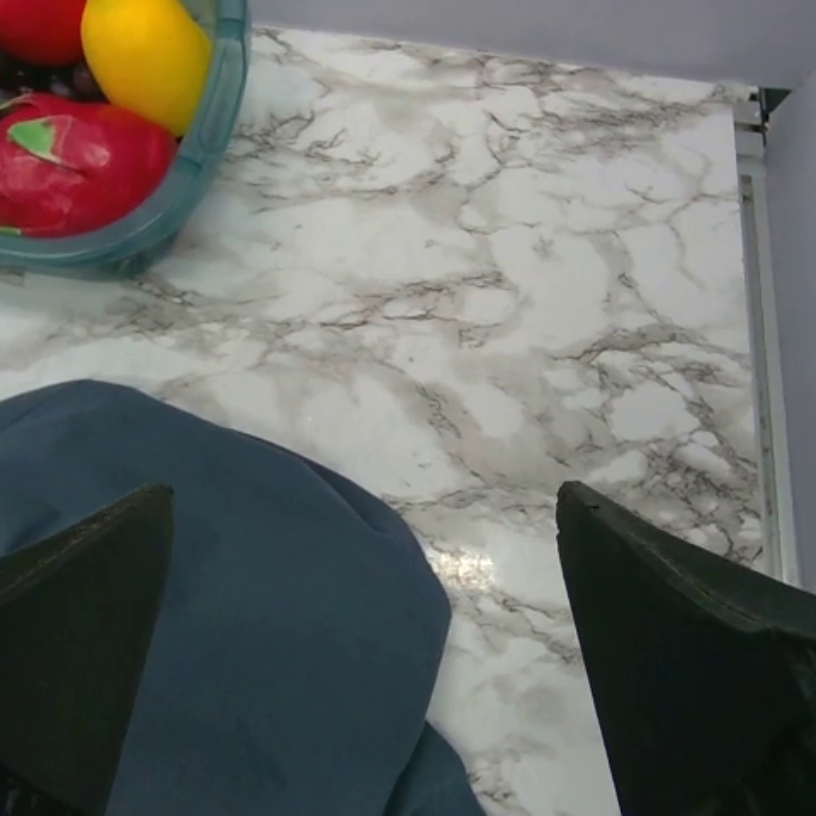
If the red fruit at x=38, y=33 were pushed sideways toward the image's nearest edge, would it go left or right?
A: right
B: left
B
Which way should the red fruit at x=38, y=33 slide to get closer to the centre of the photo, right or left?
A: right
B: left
A
